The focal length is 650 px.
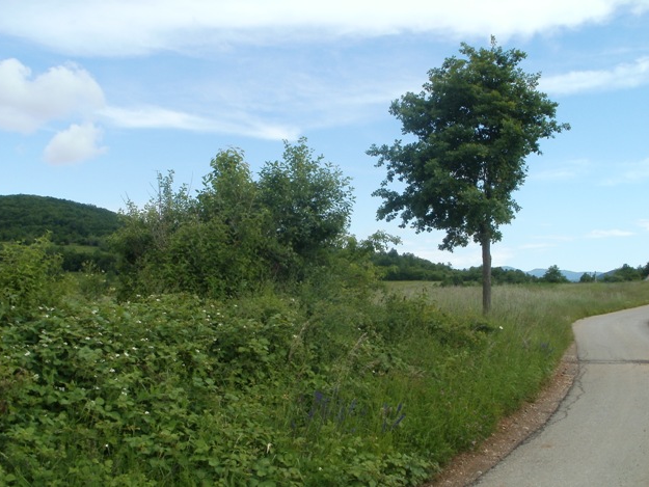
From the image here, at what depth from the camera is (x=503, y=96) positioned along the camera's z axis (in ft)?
49.8

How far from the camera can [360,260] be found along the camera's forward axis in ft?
47.9

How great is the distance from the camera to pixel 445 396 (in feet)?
24.4

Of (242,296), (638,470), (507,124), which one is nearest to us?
(638,470)

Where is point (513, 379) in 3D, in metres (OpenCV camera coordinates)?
(2.62, 1.89, 9.02)

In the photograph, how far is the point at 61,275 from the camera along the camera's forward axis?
8.45 m

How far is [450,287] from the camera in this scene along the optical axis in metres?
25.3

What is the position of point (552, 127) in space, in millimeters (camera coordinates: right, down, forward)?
(5357, -2727, 15261)

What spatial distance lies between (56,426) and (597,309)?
97.5ft

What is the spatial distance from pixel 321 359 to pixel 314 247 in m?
5.12

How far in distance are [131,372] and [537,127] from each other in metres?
11.7

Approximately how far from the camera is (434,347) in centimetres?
971

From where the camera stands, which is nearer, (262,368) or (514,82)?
(262,368)

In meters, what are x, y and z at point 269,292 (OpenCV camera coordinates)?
(-0.83, 0.74, 9.87)

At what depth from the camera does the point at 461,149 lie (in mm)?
14482

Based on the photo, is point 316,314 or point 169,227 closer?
point 316,314

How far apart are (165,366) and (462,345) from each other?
558cm

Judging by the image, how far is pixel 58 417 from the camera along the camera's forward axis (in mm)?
5072

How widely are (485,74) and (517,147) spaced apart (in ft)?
6.43

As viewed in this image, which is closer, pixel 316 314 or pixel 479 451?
pixel 479 451

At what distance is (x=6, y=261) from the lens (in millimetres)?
7464

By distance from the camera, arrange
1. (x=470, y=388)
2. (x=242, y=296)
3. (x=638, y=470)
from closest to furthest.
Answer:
1. (x=638, y=470)
2. (x=470, y=388)
3. (x=242, y=296)

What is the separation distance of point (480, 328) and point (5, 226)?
9357 millimetres
